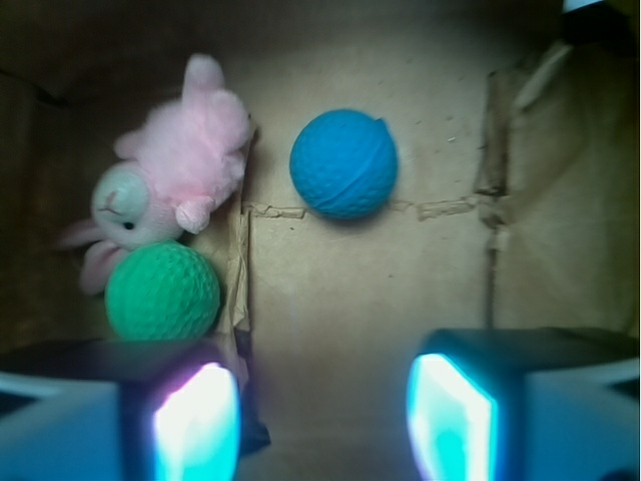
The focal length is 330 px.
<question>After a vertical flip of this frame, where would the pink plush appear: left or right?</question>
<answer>left</answer>
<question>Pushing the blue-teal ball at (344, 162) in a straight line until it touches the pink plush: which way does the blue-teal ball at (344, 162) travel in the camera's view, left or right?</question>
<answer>left</answer>
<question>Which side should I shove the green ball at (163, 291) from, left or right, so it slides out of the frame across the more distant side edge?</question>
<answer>left</answer>
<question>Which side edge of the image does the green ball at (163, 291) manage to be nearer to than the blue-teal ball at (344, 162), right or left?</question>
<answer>left</answer>
